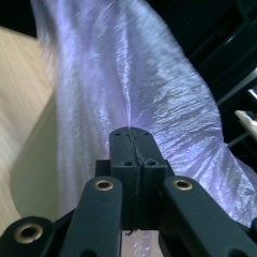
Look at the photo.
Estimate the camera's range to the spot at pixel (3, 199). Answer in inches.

10.3 inches

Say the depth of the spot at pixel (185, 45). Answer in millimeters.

1542 millimeters

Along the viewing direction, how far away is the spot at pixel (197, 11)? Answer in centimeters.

146.0 centimeters

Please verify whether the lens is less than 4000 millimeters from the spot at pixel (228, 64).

yes

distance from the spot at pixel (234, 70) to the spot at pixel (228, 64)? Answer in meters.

0.063 meters

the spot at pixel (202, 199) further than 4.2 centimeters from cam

yes

